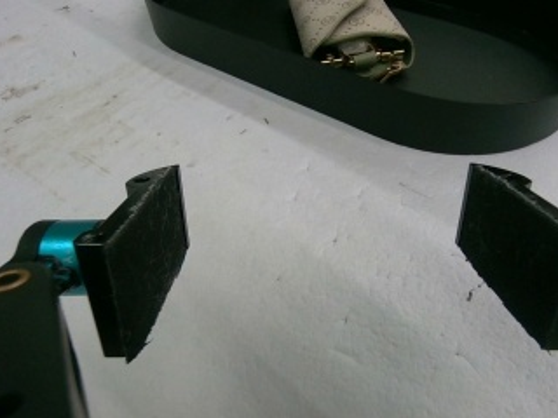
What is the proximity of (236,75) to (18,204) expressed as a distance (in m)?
0.132

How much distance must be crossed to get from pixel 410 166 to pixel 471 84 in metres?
0.080

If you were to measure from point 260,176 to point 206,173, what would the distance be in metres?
0.026

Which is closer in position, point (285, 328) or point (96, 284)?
point (96, 284)

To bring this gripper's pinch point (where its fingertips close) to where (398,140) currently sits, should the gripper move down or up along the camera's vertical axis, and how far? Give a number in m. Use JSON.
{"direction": "up", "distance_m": 0.040}

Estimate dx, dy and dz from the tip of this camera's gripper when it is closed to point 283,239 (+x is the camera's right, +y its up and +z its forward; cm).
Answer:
(-1.1, -0.6, 4.1)

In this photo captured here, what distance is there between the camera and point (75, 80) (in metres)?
0.238

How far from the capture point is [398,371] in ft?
0.389

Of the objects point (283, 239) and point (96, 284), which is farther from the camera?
point (283, 239)

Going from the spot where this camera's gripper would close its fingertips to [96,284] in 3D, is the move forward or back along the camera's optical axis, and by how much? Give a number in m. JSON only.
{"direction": "back", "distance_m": 0.040}

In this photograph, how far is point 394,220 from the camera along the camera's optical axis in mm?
156

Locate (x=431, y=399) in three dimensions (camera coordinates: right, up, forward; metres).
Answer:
(0.046, -0.058, 0.113)

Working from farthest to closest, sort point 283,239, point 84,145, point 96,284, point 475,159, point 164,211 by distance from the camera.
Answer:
point 84,145 > point 475,159 > point 283,239 > point 164,211 > point 96,284

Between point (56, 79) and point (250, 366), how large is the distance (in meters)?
0.220

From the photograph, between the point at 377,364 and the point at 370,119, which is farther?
the point at 370,119

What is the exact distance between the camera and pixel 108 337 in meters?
0.075

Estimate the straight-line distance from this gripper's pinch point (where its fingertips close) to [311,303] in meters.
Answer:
0.036

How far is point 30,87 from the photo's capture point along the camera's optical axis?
0.775 ft

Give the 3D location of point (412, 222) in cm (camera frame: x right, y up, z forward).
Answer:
(5.5, -0.5, 15.4)

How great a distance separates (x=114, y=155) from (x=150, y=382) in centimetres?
11.5

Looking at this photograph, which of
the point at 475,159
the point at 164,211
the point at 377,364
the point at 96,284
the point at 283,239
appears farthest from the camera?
the point at 475,159

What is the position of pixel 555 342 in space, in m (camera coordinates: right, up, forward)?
(0.056, -0.027, 0.075)

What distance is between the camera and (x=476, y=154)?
17.5 centimetres

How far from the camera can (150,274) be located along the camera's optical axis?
3.49 inches

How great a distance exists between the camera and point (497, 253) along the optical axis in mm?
91

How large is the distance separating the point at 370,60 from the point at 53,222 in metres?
0.180

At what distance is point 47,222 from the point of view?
0.279ft
